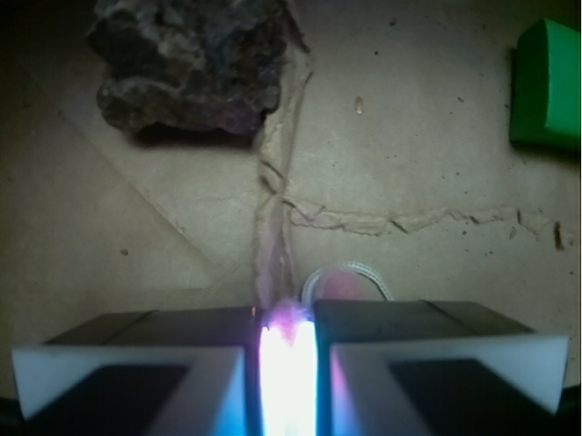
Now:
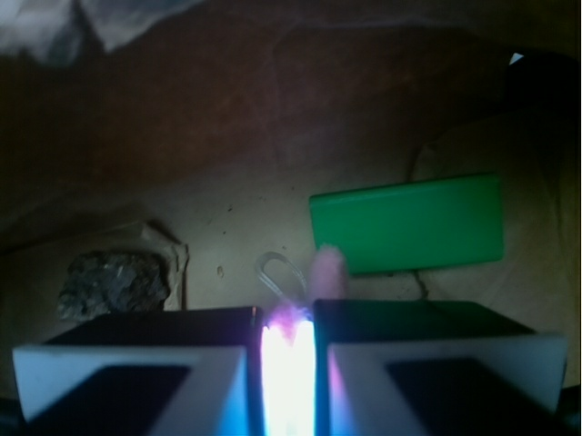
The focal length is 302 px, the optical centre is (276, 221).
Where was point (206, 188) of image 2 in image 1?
out of view
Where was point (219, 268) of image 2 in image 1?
[356, 102]
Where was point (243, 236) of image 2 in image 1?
[400, 68]
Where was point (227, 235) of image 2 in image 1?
[377, 60]
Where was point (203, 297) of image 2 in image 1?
[321, 137]
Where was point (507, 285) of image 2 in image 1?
out of view
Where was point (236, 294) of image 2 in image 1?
[377, 146]
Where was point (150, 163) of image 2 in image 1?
out of view
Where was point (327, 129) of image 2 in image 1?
out of view
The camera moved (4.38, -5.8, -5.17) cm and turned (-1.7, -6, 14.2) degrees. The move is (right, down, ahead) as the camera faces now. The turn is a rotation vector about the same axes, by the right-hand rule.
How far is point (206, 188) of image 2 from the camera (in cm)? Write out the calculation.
In image 1: out of view, so can't triangulate
Depth by eye ≈ 12.8 cm
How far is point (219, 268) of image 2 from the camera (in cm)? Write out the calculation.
In image 1: (356, 102)
Lens distortion: small
Without the rotation = (356, 102) rotated by (1.7, 6, -14.2) degrees = (357, 67)
Parallax in y = 67 − 268 = -201 px
Pixels from centre = 67 − 221 = -154 px
Depth = (focal length × move down − pixels from centre × move ahead) / parallax = (302 × (-5.8) − (-154) × (-5.17)) / (-201) = (-1751.6 − 796.18) / (-201) = -2547.78 / (-201) = 12.7 cm
